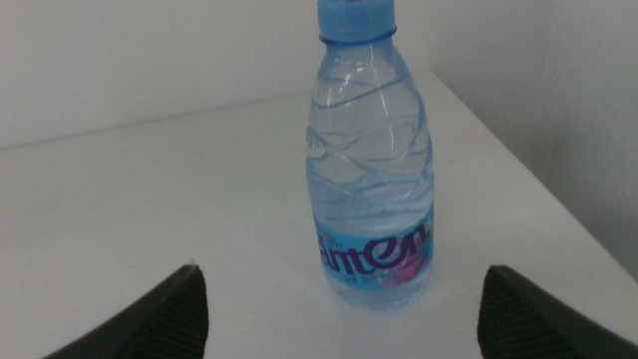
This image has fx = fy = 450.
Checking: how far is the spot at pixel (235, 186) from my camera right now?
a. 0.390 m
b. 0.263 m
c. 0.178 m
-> a
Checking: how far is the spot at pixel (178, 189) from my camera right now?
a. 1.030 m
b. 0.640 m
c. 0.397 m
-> c
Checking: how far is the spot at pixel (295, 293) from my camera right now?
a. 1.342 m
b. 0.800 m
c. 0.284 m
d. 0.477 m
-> c
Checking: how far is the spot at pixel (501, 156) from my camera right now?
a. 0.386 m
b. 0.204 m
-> a
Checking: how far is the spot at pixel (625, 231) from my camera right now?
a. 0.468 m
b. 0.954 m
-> a
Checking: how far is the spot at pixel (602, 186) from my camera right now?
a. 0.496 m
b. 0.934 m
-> a
